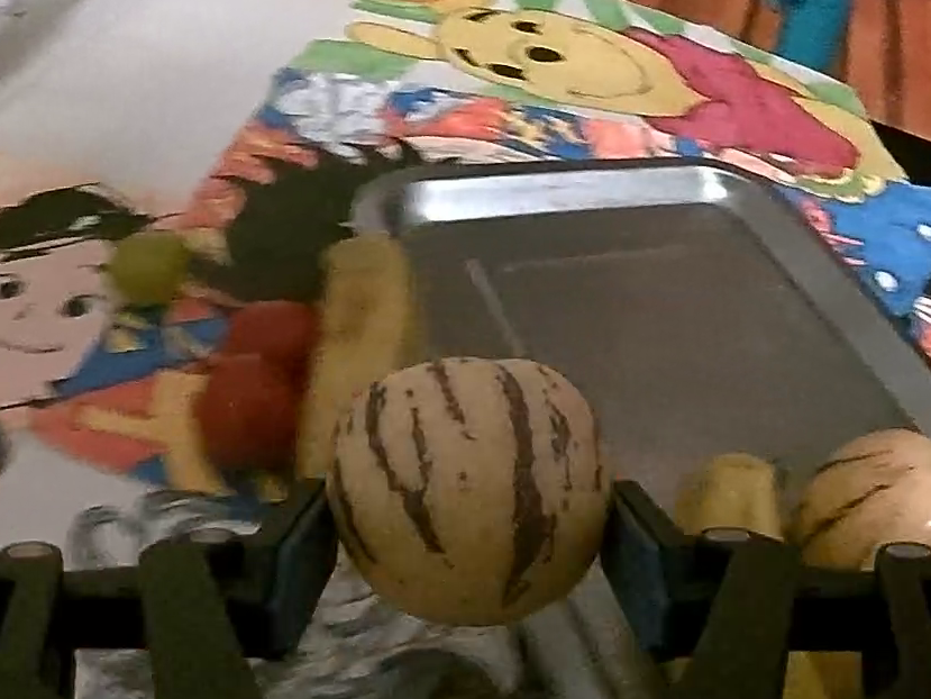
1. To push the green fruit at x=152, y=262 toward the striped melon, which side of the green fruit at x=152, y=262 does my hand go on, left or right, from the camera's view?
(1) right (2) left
2
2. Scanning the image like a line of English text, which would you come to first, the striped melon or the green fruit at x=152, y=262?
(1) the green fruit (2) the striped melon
1
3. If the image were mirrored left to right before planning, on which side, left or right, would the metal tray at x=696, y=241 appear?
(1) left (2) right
1
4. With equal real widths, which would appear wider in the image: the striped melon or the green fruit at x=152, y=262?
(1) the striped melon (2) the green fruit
1
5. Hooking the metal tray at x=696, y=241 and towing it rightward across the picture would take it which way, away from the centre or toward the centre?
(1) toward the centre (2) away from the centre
2
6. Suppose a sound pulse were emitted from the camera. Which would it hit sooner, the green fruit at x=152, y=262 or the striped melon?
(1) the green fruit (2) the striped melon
2
